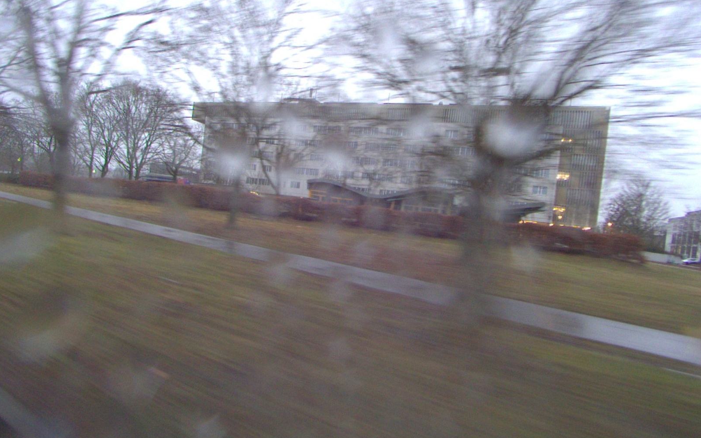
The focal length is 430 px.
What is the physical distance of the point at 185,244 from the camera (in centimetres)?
1217

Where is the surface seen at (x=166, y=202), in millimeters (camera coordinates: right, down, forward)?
(-19127, -1642, 44349)

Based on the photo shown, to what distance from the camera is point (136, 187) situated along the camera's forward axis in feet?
149

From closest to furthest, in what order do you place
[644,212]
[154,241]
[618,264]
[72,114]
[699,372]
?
[699,372] < [72,114] < [154,241] < [618,264] < [644,212]

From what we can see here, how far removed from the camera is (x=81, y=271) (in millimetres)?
6377

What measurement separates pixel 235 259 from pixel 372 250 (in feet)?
31.1

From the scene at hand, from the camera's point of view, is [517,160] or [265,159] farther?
[265,159]

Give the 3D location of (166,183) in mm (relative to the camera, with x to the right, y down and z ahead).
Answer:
(-19241, -3608, 44429)

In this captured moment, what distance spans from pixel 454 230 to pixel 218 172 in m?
26.1

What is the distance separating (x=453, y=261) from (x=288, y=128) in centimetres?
1300

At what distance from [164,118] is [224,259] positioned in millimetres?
14772

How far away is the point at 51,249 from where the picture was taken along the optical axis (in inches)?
320

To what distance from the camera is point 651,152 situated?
481 inches

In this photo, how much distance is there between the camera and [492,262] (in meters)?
5.42

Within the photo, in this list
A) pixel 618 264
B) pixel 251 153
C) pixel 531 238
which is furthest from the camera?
pixel 531 238

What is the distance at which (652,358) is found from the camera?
215 inches

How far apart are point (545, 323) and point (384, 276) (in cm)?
412

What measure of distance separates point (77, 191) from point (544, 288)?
52.8 m

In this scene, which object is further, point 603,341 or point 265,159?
point 265,159

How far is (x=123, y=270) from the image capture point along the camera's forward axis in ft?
22.9

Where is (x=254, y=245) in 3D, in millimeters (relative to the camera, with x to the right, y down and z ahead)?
(-3266, 876, 14481)

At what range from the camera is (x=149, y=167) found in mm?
60105

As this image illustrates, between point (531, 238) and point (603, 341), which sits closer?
point (603, 341)
